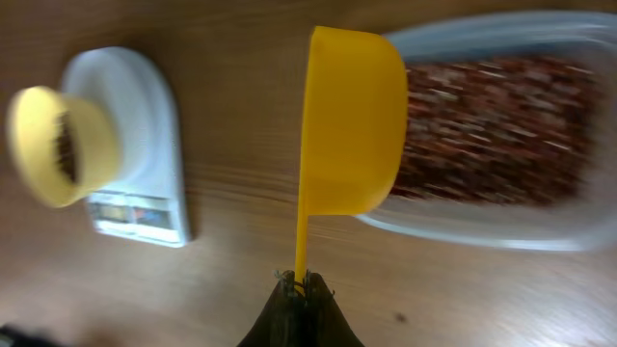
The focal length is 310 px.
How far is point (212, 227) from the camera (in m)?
0.351
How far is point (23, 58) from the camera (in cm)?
44.0
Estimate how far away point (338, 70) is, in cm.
9.4
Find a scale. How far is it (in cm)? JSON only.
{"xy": [112, 109], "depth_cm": 31.8}
